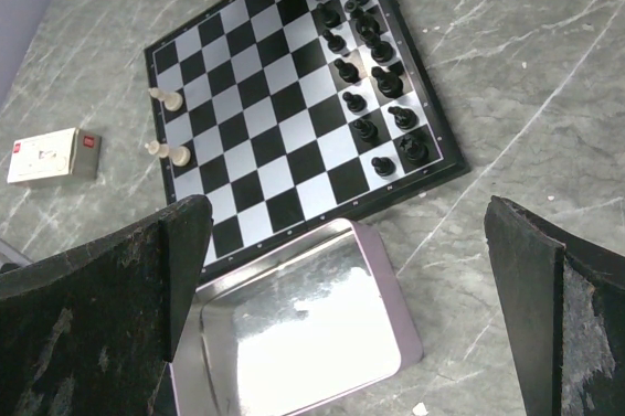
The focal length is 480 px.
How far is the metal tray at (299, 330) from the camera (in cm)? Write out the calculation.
Actual span ≈ 20.1 cm
Edge pixels: (172, 376), (397, 283)
Span in the image = sqrt((397 - 172)^2 + (376 - 283)^2) = 243 px
Depth = focal length * actual span / span in the image = 480 * 20.1 / 243 = 39.7 cm
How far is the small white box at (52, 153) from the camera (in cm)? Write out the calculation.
Actual span ≈ 5.8 cm
Edge pixels: (50, 134), (57, 183)
Span in the image = sqrt((57 - 50)^2 + (183 - 134)^2) = 49 px
Depth = focal length * actual span / span in the image = 480 * 5.8 / 49 = 56.8 cm
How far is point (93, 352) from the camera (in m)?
0.087
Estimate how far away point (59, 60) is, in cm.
63.4
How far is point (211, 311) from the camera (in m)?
0.432
